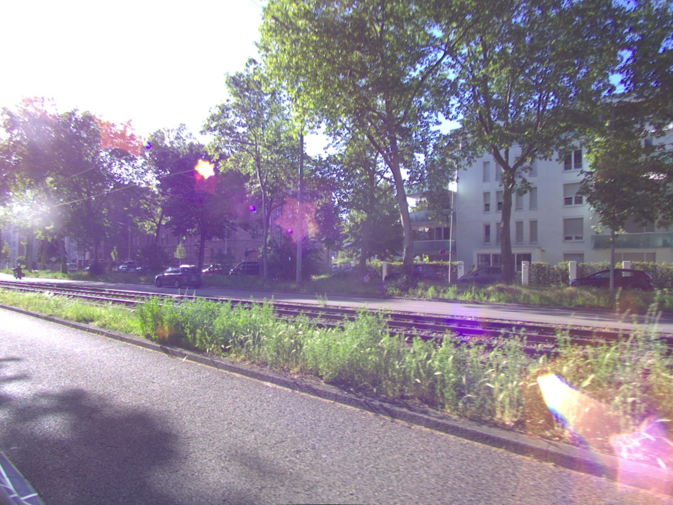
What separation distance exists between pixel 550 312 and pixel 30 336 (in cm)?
1500

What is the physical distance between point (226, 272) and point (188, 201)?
24.3 feet

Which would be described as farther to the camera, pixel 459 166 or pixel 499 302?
pixel 459 166

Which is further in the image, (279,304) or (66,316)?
(279,304)

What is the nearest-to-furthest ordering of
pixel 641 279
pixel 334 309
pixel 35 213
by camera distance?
pixel 334 309
pixel 641 279
pixel 35 213

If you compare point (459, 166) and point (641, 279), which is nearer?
point (641, 279)

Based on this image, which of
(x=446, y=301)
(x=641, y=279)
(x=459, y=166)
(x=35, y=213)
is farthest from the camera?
(x=35, y=213)

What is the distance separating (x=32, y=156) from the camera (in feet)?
136

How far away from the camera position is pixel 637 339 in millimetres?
8719

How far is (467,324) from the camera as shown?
10.9 metres

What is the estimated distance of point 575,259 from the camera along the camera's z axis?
1395 inches

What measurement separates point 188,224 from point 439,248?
2389 cm

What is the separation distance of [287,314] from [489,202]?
32.1 metres

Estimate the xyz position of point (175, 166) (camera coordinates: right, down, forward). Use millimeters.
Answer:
(-15738, -8194, 40710)

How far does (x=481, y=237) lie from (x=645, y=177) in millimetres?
25231

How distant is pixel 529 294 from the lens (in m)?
18.1

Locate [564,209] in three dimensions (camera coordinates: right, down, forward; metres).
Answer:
(19.29, -3.55, 35.87)

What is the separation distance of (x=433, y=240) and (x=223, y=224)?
78.8 feet

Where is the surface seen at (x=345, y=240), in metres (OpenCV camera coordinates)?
(1.06, -1.33, 46.71)

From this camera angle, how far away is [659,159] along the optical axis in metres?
20.0

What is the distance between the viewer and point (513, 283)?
23409mm

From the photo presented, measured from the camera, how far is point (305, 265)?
31992 millimetres

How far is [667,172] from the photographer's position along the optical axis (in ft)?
64.9
